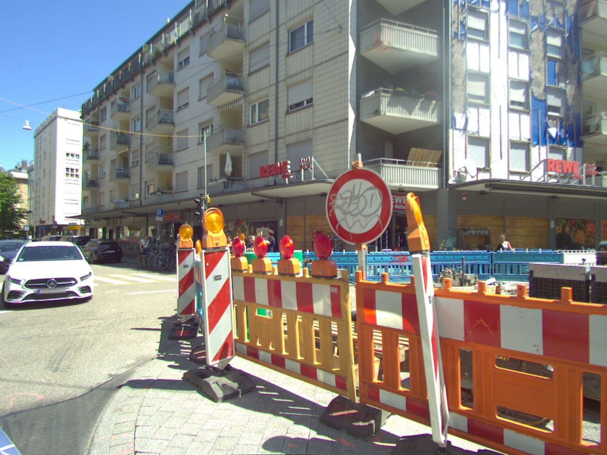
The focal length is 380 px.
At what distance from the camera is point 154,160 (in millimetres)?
24930

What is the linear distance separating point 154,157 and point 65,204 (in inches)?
1362

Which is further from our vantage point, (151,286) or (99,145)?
(99,145)

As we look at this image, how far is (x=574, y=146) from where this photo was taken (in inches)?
767

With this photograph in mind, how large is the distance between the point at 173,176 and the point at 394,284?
18014 millimetres

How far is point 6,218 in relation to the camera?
6217 cm

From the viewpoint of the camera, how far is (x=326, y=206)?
16609 mm

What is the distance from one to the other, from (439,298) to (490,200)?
832 centimetres

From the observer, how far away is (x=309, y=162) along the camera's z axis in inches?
585

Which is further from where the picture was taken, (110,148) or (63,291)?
(110,148)

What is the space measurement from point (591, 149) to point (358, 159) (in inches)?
525

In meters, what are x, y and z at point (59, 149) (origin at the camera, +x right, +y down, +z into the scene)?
(-33.90, -10.47, 50.27)

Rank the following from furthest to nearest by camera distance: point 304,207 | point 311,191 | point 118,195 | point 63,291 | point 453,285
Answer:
point 118,195 → point 304,207 → point 311,191 → point 453,285 → point 63,291

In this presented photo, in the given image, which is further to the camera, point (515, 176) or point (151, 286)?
point (515, 176)

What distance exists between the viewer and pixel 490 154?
17.2 metres

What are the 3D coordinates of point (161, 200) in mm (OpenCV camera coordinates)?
(-9647, -1794, 25090)

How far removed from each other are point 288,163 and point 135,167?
60.8ft

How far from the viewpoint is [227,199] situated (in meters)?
19.0

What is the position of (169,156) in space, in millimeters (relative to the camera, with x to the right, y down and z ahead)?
(-9293, -4783, 25475)

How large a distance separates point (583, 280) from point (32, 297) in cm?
1619

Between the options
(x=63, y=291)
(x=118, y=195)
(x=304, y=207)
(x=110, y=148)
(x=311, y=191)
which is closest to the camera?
(x=63, y=291)

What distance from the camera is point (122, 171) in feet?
101

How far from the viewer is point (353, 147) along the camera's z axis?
51.2 feet
